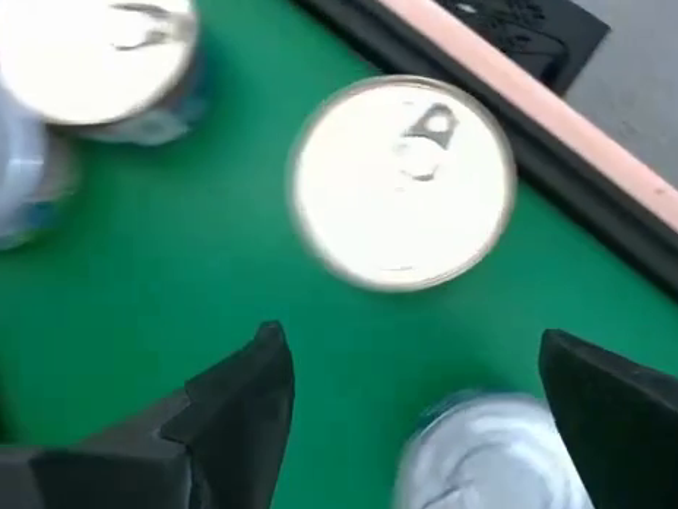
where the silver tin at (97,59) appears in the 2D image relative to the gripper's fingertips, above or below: above
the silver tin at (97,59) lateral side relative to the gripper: left
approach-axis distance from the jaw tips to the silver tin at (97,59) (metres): 0.12
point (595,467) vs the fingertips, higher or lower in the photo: lower
